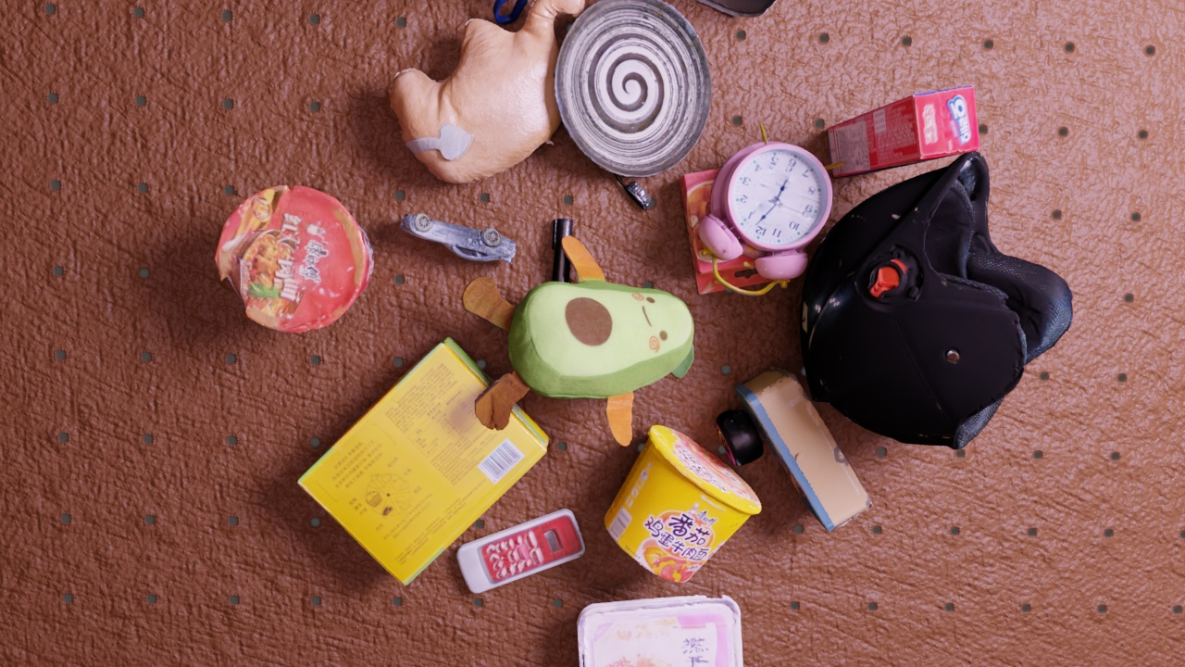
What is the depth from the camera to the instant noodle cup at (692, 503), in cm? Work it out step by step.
Opposite edges: (649, 430), (759, 513)
Real span across the line of sight ≈ 14.2 cm
Span in pixels = √((759 - 649)² + (513 - 430)²) = 138 px
Focal length ≈ 850 px
Depth = focal length · real span / span in pixels = 850 · 14.2 / 138 = 87.5 cm
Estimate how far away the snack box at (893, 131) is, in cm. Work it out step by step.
Opposite edges: (829, 145), (977, 115)
Real span across the line of sight ≈ 14.3 cm
Span in pixels = √((977 - 829)² + (145 - 115)²) = 151 px
Depth = focal length · real span / span in pixels = 850 · 14.3 / 151 = 80.5 cm
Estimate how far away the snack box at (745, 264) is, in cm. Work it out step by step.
Opposite edges: (691, 173), (750, 295)
Real span across the line of sight ≈ 14.2 cm
Span in pixels = √((750 - 691)² + (295 - 173)²) = 136 px
Depth = focal length · real span / span in pixels = 850 · 14.2 / 136 = 88.8 cm
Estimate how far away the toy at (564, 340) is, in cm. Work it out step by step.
Opposite edges: (465, 308), (688, 308)
Real span across the line of sight ≈ 22.4 cm
Span in pixels = 688 - 465 = 223 px
Depth = focal length · real span / span in pixels = 850 · 22.4 / 223 = 85.4 cm
